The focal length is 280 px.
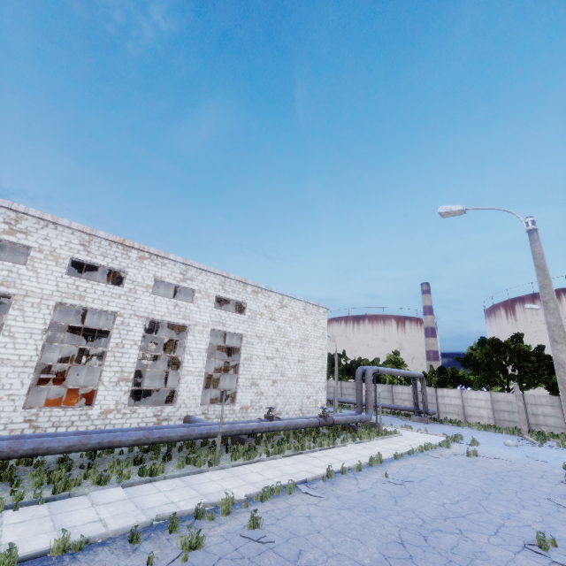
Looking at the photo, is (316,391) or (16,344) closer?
(16,344)

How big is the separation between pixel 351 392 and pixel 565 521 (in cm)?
3642

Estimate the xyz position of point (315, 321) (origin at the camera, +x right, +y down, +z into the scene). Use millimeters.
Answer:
(3240, 3861, 28406)

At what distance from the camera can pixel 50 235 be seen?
15.0 m

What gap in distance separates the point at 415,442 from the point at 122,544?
65.7 ft

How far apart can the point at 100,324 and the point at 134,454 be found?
22436mm

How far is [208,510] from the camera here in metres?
8.55

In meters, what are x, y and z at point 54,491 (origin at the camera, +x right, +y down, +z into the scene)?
(-7.18, 6.54, 8.88)

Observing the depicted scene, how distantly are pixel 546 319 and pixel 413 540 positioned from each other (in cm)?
697

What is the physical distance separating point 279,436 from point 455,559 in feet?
46.1

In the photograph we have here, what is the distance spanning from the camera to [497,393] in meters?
31.5

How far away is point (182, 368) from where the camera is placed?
18516 millimetres

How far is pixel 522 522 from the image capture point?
359 inches

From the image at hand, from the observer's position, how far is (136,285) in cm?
1752

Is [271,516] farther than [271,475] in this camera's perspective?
No

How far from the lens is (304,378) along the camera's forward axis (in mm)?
25875

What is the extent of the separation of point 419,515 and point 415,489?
98.8 inches

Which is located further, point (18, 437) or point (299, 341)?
point (299, 341)

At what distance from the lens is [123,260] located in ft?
56.6

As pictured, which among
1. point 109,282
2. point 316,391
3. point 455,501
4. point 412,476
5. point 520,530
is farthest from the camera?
point 316,391

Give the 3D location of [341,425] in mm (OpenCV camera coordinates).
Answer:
(4932, 11978, 23734)

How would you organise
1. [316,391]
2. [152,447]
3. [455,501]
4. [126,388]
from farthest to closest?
[316,391] → [126,388] → [152,447] → [455,501]

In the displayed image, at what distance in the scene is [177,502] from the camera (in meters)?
8.94
